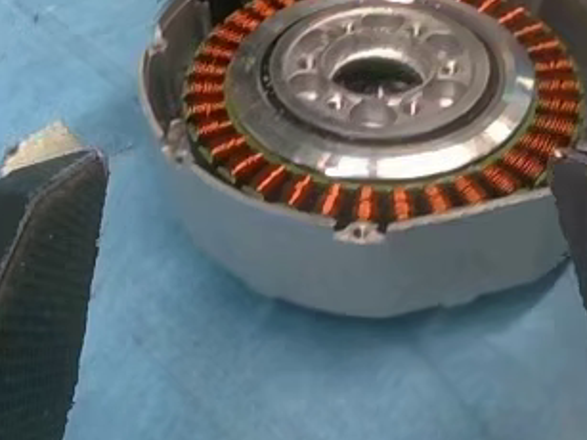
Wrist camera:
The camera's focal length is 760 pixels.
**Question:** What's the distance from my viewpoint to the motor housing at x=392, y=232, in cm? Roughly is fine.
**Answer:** 12 cm

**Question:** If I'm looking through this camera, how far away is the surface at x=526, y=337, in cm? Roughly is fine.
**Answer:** 14 cm

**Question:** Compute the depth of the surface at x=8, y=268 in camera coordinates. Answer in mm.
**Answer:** 69 mm

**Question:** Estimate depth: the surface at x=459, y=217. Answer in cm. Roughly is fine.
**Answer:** 12 cm

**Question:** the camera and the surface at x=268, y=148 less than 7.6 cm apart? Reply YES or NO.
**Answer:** NO

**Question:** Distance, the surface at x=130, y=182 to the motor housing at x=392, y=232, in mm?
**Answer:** 74 mm

